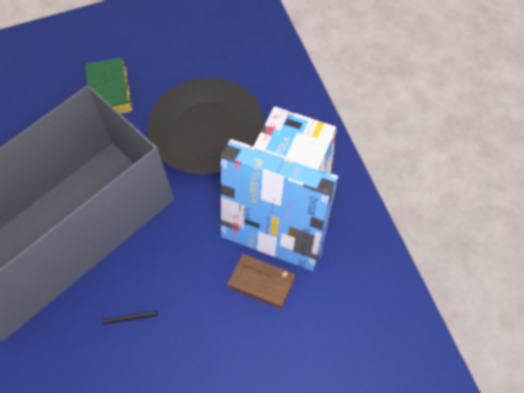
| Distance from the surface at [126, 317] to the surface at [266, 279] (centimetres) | 21.2 cm |
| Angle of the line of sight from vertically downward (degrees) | 29 deg |
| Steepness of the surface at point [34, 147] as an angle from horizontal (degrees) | 90 deg |
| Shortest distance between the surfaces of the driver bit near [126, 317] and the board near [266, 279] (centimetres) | 11.0 cm |
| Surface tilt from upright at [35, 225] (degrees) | 90 deg |
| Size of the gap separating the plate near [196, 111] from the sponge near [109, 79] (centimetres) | 4.0 cm |
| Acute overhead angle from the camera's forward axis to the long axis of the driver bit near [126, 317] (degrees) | 85 deg |
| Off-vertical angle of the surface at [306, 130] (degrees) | 90 deg |
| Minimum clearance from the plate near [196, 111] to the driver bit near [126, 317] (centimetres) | 23.1 cm |
